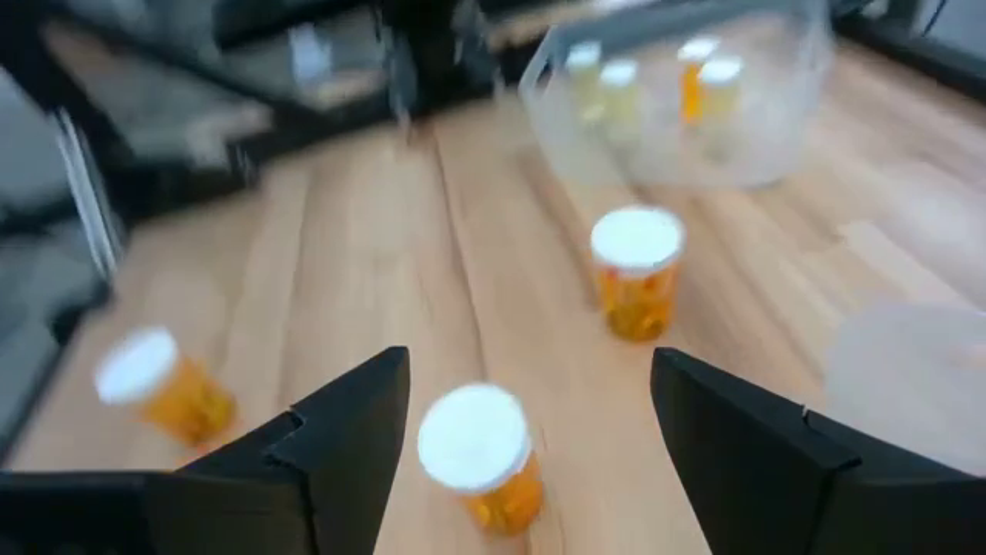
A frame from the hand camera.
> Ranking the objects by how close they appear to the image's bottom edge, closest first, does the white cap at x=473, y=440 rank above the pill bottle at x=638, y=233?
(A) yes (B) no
(A) yes
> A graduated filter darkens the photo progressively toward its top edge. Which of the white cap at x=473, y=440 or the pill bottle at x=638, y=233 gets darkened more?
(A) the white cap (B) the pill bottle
(B) the pill bottle
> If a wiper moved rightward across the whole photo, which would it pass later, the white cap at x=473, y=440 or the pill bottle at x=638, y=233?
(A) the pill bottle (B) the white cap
(A) the pill bottle
